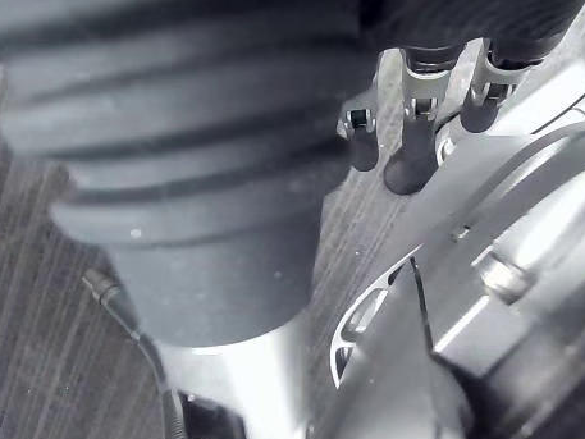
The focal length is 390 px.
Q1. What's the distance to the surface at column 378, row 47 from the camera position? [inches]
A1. Depth: 2.7 inches.

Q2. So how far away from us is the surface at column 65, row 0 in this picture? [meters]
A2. Its depth is about 0.037 meters.

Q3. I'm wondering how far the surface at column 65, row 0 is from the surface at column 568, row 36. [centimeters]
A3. I get 64.4 centimeters.

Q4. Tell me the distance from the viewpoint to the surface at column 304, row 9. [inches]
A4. Roughly 1.7 inches.

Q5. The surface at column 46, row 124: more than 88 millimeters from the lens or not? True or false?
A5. false

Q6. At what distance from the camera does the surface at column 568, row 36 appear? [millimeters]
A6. I'd say 498 millimeters.

